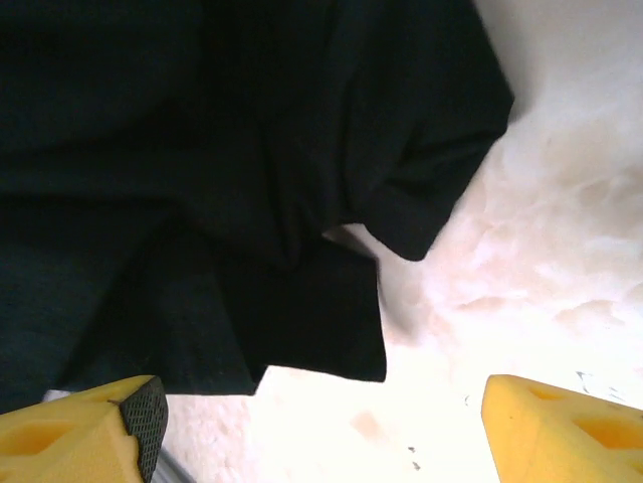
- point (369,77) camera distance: 168 mm
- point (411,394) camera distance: 202 mm
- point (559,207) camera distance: 141 mm
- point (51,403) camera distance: 77 mm
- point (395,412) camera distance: 212 mm
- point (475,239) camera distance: 167 mm
